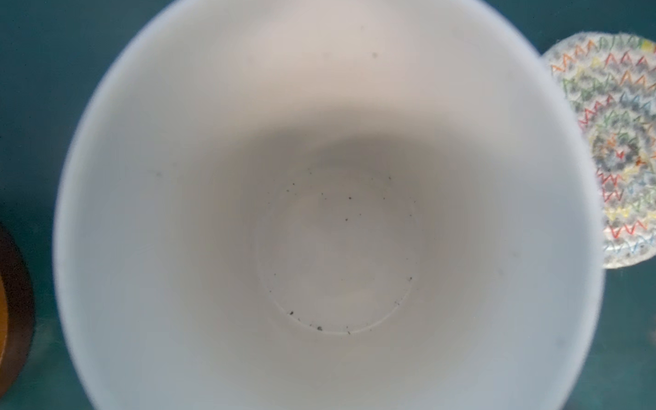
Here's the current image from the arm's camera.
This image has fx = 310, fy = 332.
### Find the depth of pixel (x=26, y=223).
roughly 14.8 cm

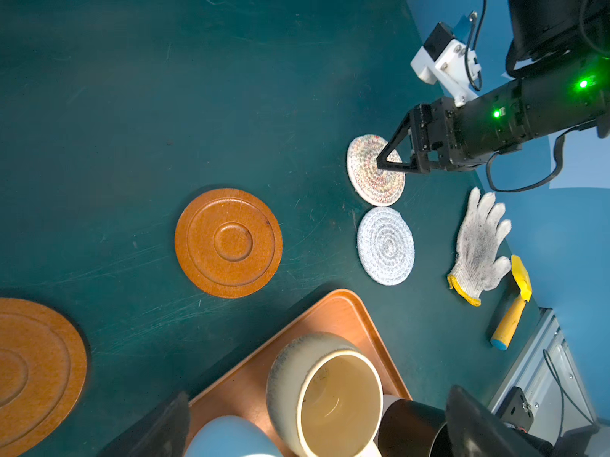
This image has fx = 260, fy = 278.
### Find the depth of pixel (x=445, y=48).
roughly 28.0 cm

